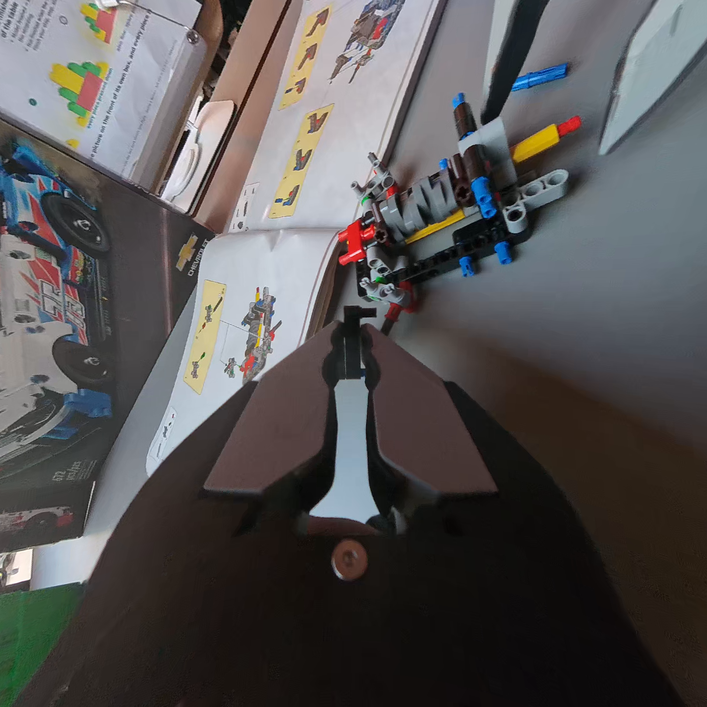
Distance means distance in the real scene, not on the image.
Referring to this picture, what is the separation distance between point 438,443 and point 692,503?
81 mm

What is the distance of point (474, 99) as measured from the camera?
166 millimetres

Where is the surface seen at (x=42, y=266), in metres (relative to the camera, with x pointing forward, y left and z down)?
(0.271, 0.284, -0.079)

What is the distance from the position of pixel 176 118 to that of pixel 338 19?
0.203 metres

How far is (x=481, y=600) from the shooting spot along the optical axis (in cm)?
4.5

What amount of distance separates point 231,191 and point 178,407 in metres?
0.252

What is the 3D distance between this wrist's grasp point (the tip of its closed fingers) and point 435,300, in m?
0.044

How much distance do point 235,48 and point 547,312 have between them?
645mm

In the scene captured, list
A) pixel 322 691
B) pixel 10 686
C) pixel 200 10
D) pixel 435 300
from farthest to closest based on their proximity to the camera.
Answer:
pixel 200 10
pixel 10 686
pixel 435 300
pixel 322 691

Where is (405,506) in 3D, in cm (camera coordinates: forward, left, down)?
(7.0, -1.2, 3.6)

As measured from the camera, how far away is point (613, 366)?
0.104m

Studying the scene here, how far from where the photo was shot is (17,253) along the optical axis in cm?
25.7

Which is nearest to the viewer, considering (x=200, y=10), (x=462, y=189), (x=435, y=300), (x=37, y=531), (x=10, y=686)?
(x=462, y=189)

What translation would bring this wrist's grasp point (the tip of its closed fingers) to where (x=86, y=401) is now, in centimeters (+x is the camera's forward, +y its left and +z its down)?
(20.0, 31.7, 7.2)

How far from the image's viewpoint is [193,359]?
0.301 m

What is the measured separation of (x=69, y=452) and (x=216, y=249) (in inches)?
12.92

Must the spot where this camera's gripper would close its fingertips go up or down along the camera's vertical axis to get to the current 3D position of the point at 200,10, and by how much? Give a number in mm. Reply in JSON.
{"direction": "up", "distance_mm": 365}

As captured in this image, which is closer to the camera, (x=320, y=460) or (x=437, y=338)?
(x=320, y=460)

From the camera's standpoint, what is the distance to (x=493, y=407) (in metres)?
0.125

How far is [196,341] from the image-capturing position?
302 millimetres

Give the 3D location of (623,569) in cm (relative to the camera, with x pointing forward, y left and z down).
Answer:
(9.2, -8.4, 6.7)

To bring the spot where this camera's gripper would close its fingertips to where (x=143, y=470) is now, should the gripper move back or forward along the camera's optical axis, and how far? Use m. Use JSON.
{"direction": "forward", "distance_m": 0.172}

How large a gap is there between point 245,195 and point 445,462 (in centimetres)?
33.3

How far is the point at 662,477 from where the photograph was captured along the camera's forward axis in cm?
9.1

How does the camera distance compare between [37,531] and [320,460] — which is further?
[37,531]

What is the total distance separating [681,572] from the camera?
8.5 cm
